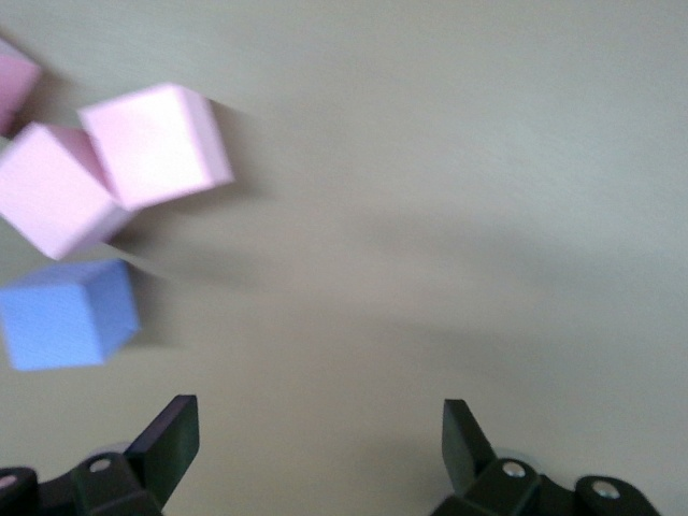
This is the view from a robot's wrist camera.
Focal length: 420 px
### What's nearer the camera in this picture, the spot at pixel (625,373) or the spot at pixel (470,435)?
The spot at pixel (470,435).

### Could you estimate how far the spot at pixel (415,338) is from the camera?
14.1 inches.

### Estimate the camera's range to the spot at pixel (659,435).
15.6 inches.

